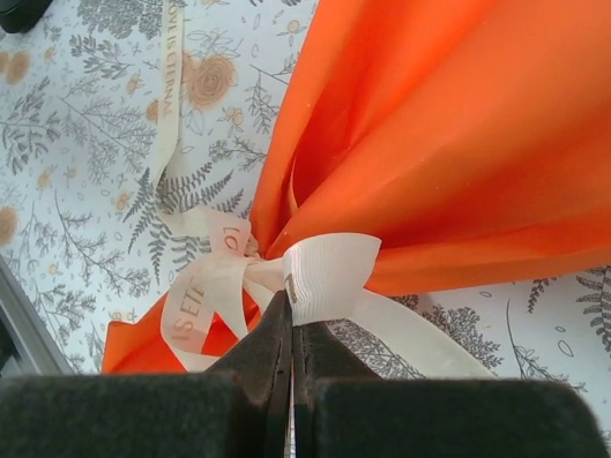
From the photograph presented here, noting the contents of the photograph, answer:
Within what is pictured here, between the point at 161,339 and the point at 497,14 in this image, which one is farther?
the point at 161,339

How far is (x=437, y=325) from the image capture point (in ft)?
0.80

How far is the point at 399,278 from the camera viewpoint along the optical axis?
22.1 cm

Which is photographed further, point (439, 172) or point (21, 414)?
point (439, 172)

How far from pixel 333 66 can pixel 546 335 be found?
6.69 inches

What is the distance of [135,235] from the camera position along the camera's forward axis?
1.186 feet

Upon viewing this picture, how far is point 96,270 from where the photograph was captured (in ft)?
1.23

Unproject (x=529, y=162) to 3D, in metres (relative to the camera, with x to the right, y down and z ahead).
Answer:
(0.093, -0.028, 0.190)

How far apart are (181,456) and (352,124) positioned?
23.6 cm

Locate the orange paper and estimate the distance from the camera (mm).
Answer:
(483, 109), 186 mm

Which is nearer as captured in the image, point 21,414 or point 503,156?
point 21,414

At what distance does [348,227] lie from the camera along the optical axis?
0.22 metres

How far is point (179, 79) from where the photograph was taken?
1.235 ft

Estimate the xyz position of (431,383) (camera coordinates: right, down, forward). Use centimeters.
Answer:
(0.9, 1.2, 3.4)

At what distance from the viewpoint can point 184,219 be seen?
0.34 metres

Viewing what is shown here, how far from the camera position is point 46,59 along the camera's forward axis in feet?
1.55

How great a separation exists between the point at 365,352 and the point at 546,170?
0.14m

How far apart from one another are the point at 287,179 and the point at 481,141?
101 mm
